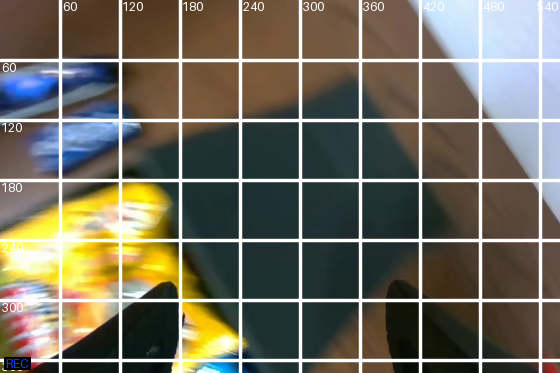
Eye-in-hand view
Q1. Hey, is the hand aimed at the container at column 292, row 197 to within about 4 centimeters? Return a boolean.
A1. false

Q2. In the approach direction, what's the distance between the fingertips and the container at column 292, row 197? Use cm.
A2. 19.3 centimeters more.

